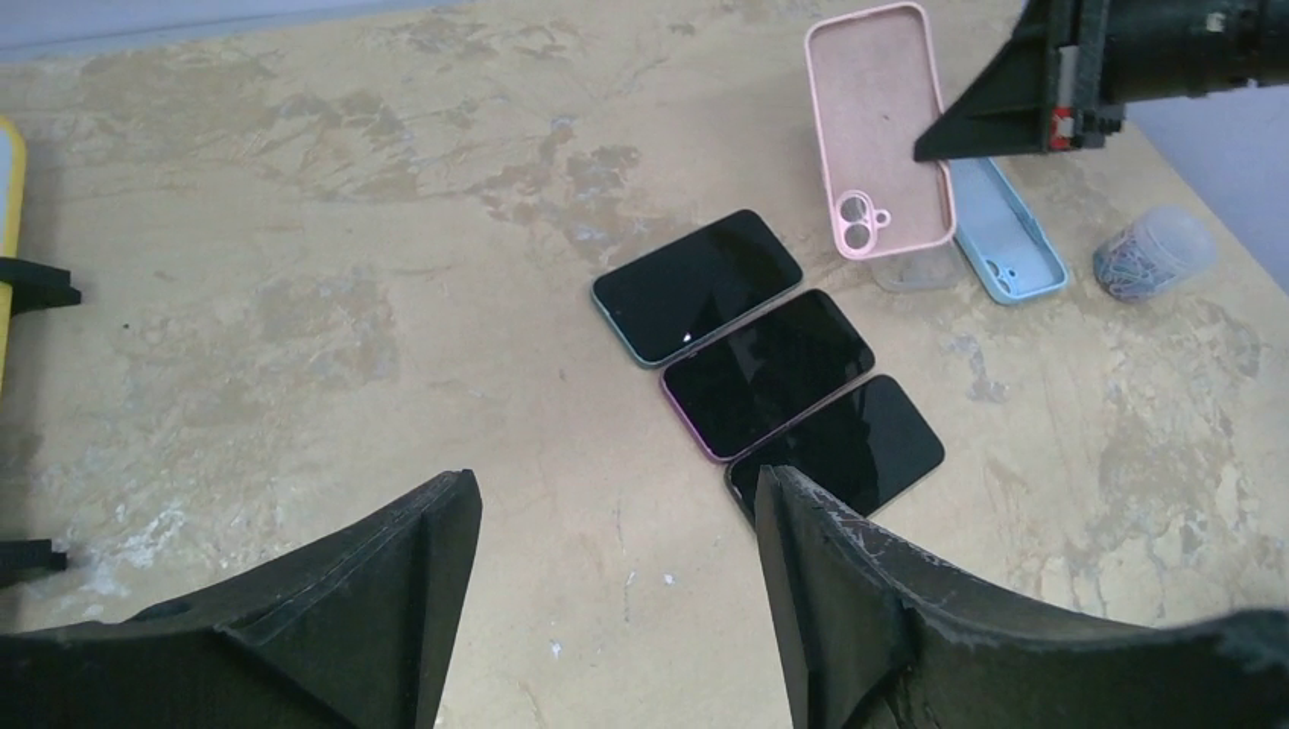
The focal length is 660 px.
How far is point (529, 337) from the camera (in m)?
0.408
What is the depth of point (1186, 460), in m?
0.473
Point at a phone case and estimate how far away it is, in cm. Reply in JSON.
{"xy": [1017, 265], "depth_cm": 51.5}
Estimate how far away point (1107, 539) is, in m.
0.432
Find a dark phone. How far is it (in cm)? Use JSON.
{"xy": [683, 292], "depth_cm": 43.5}
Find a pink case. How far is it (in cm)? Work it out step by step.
Position in the image: (870, 61)
Edges: (819, 140), (930, 124)
Size in the image = √((930 - 819)² + (140 - 124)²) = 112 px
Physical size ≈ 6.8 cm
Depth = focal length × physical size / size in the image = 660 × 6.8 / 112 = 40.1 cm
